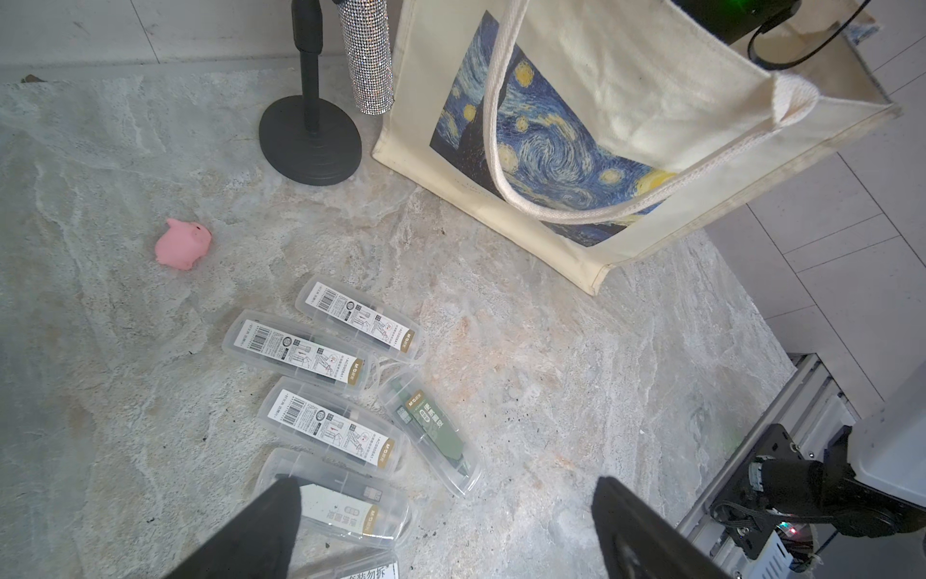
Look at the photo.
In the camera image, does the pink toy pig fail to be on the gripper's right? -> yes
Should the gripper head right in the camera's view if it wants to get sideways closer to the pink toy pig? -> no
